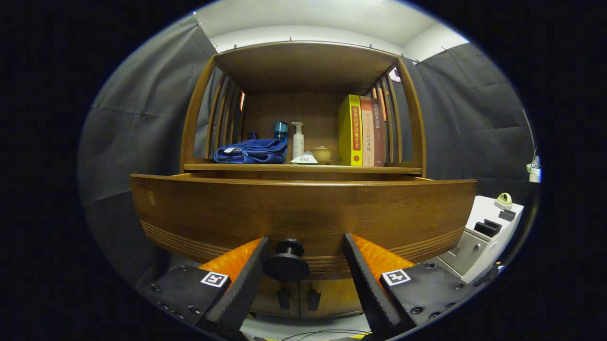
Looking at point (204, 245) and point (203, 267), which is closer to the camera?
point (203, 267)

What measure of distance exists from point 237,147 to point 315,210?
353 mm

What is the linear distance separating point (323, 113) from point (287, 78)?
22.3 centimetres

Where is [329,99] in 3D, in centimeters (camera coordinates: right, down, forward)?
(11.0, -34.7, 60.2)

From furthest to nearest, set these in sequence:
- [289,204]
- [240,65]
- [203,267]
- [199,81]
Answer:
[240,65] → [199,81] → [289,204] → [203,267]

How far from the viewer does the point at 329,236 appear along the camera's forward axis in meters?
0.144

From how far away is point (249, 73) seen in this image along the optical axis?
17.25 inches

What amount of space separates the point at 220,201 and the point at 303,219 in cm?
8.6

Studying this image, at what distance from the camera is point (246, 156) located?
14.92 inches

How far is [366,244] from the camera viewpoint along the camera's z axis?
115 millimetres

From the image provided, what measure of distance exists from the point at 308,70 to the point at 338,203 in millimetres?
524

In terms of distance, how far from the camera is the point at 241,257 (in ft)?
0.324

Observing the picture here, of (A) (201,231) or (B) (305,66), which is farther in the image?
(B) (305,66)

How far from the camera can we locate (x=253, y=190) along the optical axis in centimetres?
14.0

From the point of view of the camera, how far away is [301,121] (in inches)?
24.16

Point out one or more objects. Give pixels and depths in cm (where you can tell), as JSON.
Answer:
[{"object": "white cabinet", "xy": [479, 238]}, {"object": "folded blue towel", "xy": [251, 151], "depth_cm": 37.8}, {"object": "small lidded pot", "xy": [322, 153], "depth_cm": 54.3}, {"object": "dark blue bottle", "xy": [281, 130], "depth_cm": 55.8}, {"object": "white pump bottle", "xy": [298, 139], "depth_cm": 57.3}, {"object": "countertop", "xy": [304, 168], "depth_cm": 29.3}]

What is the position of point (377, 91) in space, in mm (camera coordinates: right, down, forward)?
(273, -337, 466)

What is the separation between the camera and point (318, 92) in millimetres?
603
